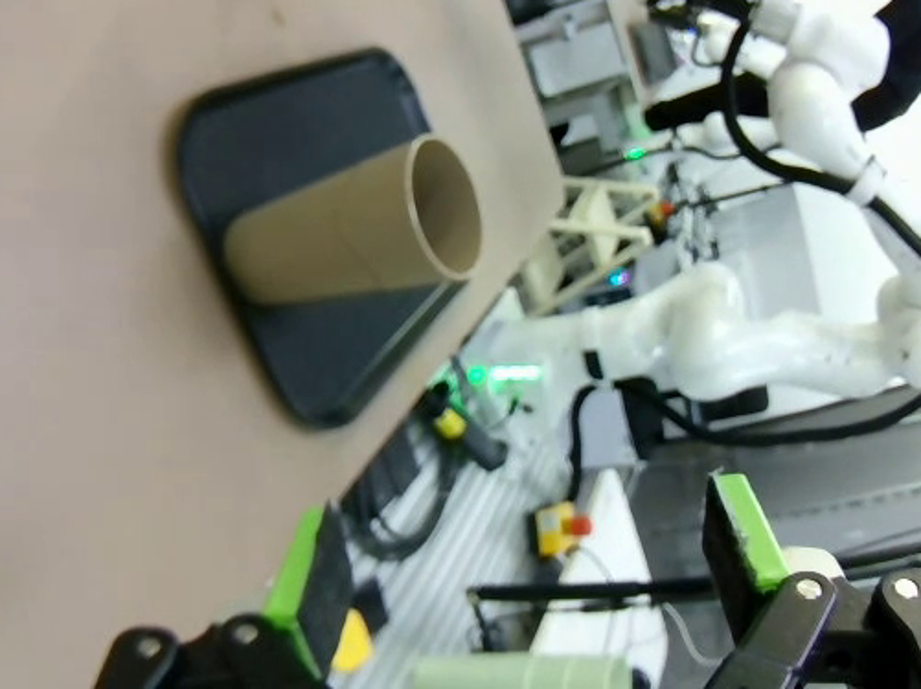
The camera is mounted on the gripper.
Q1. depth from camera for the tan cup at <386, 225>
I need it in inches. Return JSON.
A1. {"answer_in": 14.0}

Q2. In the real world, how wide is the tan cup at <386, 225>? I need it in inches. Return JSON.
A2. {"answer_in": 2.8}

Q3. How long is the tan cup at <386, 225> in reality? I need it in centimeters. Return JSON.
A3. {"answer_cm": 16.5}

